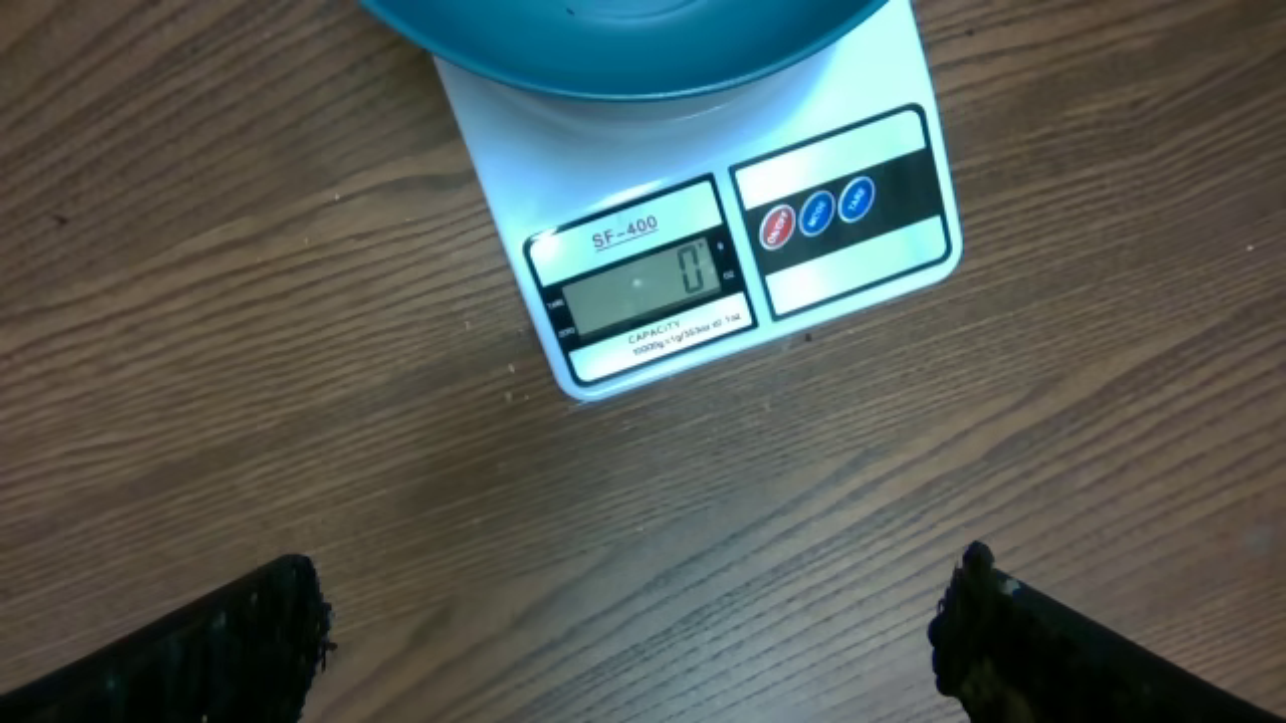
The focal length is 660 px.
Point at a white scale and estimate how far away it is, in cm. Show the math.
Location: (720, 217)
Endpoints: (501, 234), (937, 116)
Size in the image = √((937 − 501)² + (234 − 116)²) = 452 px
Real size ≈ 15.1 cm
Depth = focal length × real size / size in the image = 660 × 15.1 / 452 = 22.0 cm
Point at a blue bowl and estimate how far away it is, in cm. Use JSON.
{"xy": [577, 49], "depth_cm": 19.4}
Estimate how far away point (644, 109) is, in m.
0.212
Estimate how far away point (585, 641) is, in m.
0.265
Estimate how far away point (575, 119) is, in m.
0.212
